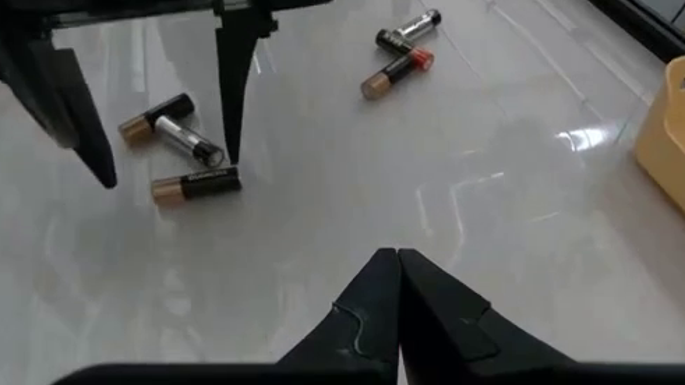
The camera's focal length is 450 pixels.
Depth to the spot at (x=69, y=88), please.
The spot at (x=69, y=88) sits about 22.1 cm away.
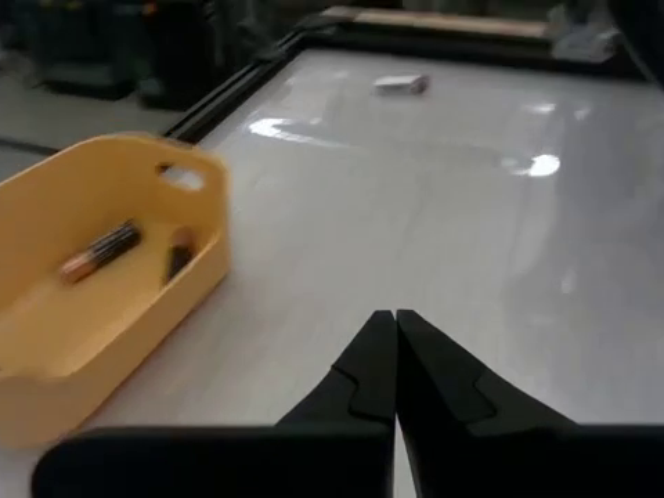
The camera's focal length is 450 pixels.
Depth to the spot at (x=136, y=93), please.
The spot at (x=136, y=93) sits about 249.1 cm away.
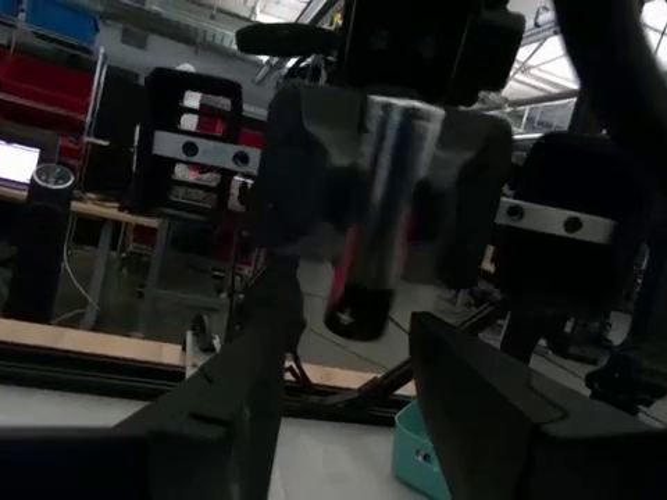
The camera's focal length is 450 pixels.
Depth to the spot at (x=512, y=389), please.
The spot at (x=512, y=389) sits about 6.8 cm away.
